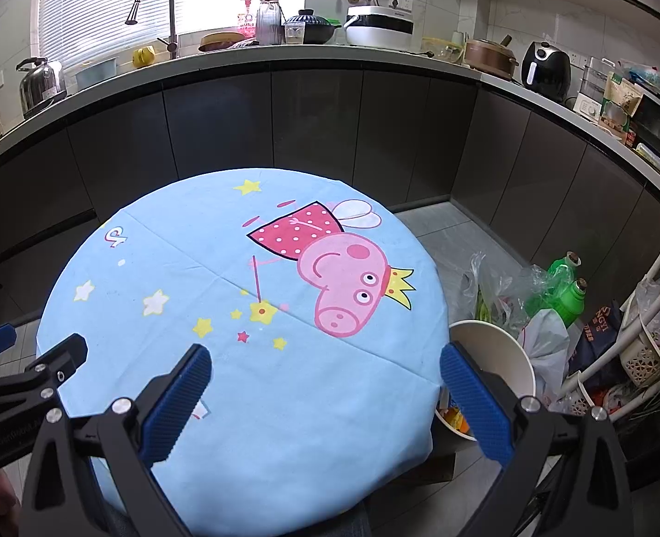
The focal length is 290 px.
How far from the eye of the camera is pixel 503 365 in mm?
399

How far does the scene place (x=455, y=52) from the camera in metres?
1.273

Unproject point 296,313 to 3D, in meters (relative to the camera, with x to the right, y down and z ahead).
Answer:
(-0.035, 0.047, 0.293)

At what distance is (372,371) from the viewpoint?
25.0 centimetres

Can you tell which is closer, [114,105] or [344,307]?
[344,307]

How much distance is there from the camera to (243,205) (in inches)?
16.84

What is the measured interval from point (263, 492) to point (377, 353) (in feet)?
0.542

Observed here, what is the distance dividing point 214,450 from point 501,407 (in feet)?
0.720

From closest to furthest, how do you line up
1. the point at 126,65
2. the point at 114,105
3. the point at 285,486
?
1. the point at 285,486
2. the point at 114,105
3. the point at 126,65

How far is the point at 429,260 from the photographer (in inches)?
14.19

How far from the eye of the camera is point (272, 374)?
0.799 feet

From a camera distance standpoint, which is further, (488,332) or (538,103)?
(538,103)

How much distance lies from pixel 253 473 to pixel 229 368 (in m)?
0.102

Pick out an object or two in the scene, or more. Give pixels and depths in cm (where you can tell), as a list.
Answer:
- black air fryer [546,70]
- steel kettle [42,82]
- cream round bin [495,350]: 40.9 cm
- dark-fronted kitchen counter [326,56]: 73.8 cm
- light-blue cartoon-pig cloth [243,419]: 21.0 cm

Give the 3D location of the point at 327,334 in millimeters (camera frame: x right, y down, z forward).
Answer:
(-2, 65, 277)

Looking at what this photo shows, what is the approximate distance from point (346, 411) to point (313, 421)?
0.029 meters

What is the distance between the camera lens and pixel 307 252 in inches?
14.11

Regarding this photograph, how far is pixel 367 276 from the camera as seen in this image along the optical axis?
1.095 ft
